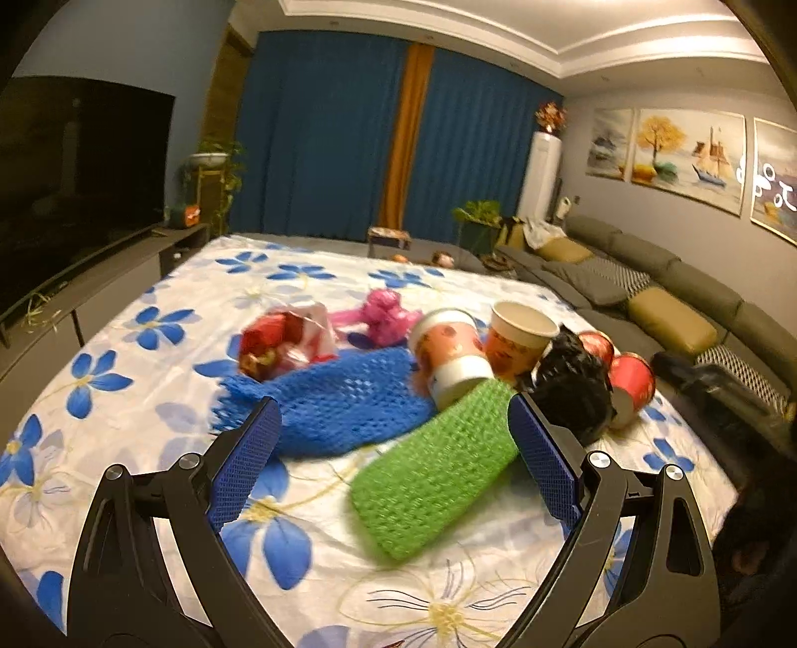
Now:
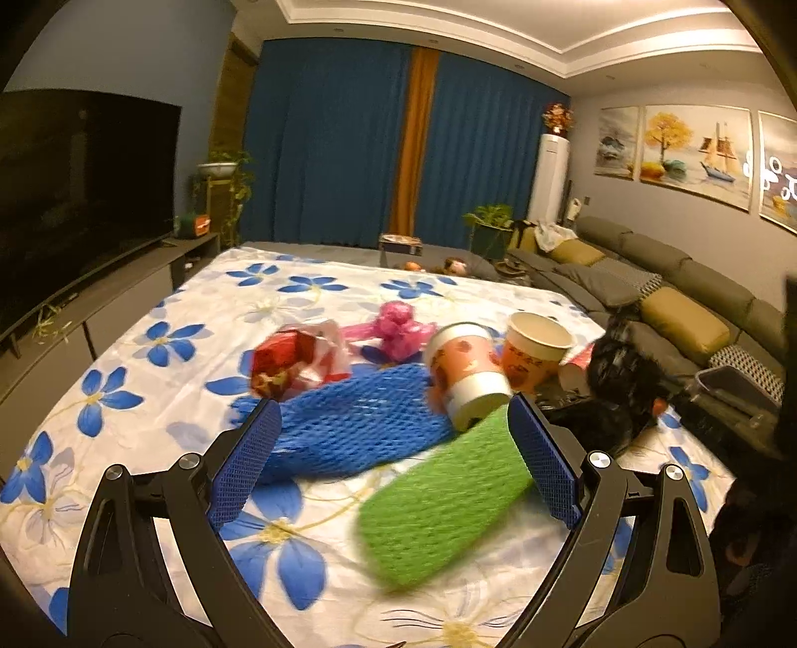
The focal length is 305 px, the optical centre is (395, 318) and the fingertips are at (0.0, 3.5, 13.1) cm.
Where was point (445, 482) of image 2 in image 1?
[433, 454]
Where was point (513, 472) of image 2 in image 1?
[499, 443]
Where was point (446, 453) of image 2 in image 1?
[432, 427]
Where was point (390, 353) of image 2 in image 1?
[376, 339]
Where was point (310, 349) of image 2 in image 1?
[298, 330]
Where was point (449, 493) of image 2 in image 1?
[437, 465]
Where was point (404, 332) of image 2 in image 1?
[390, 318]
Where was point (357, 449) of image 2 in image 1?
[343, 429]
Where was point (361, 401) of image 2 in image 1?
[347, 382]
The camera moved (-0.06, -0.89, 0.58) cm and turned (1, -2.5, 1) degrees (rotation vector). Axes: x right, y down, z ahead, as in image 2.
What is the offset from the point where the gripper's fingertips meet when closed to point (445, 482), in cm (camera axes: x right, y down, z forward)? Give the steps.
Match in image 1: (433, 454)
Lens distortion: too large to triangulate
Depth ≈ 14.8 cm
Right of the camera ≈ 2.8 cm
Down from the camera ≈ 9.1 cm
From the fingertips = (right, down, depth) - fingertips = (2.8, 9.1, 14.8) - (0.0, 3.5, 13.1) = (2.8, 5.6, 1.7) cm
Between the fingers? no
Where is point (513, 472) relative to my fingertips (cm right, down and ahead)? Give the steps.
Match in image 1: (499, 443)
Lens distortion: too large to triangulate
Depth ≈ 15.0 cm
Right of the camera ≈ 6.8 cm
Down from the camera ≈ 8.9 cm
From the fingertips = (right, down, depth) - fingertips = (6.8, 8.9, 15.0) - (0.0, 3.5, 13.1) = (6.8, 5.4, 1.9) cm
Between the fingers? no
